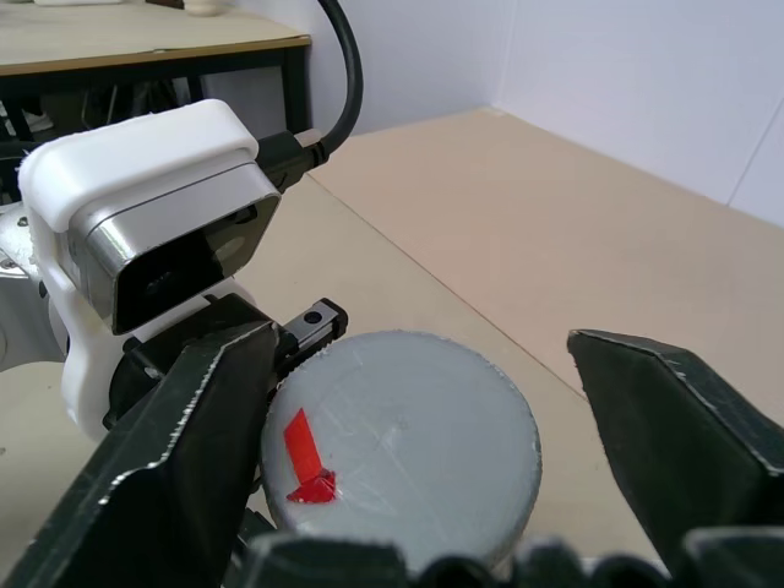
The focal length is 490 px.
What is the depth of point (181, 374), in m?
0.070
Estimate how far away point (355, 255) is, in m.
0.464
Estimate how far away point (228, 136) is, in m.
0.109
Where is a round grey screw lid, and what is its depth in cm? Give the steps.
Position in the image: (425, 435)
Endpoints: (272, 403), (536, 490)
Span in pixels = √((536 - 272)² + (490 - 403)²) = 278 px
Actual span ≈ 4.9 cm
Distance from the camera = focal length × actual span / span in pixels = 490 × 4.9 / 278 = 8.6 cm
